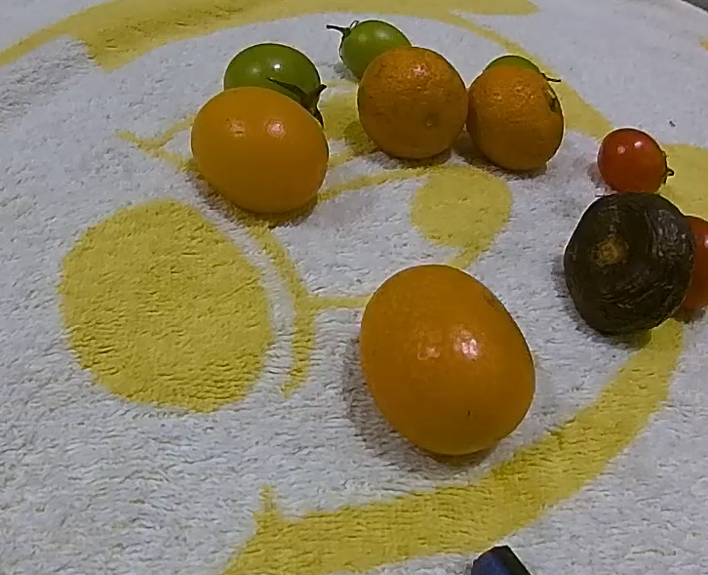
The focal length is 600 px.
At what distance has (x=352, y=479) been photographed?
122 mm

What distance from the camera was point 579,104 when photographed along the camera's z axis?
0.27 m

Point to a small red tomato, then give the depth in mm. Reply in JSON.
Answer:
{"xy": [633, 159], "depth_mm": 206}

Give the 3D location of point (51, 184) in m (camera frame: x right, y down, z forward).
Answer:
(-0.097, -0.037, 0.179)

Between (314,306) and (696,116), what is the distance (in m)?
0.26

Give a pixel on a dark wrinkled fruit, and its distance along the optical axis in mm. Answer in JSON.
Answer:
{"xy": [627, 263], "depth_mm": 151}

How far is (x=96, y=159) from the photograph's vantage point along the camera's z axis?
190 mm

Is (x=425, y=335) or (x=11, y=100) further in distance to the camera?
(x=11, y=100)

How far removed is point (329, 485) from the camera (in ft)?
0.40

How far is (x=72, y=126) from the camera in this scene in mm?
205

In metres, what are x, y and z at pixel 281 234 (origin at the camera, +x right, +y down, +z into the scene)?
(-0.021, -0.015, 0.173)

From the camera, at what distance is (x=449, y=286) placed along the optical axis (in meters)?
0.13

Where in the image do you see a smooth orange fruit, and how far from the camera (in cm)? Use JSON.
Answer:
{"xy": [445, 357], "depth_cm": 11.4}

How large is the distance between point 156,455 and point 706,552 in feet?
0.44

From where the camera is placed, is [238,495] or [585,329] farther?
[585,329]

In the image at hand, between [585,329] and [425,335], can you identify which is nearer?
[425,335]

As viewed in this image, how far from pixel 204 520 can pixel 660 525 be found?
10.6cm

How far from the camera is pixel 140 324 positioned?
0.465ft

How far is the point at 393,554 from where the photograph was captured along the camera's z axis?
0.11 m

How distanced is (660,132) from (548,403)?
0.19 m
